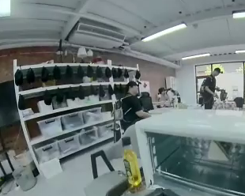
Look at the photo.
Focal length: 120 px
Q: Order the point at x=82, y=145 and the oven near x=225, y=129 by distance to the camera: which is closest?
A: the oven near x=225, y=129
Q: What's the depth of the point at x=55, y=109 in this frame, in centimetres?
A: 246.7 centimetres
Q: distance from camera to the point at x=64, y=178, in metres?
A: 1.716 metres
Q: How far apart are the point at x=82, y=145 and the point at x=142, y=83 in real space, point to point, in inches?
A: 109.3 inches
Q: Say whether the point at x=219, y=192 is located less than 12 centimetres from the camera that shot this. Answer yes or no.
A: no
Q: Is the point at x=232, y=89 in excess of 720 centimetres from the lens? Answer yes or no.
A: no
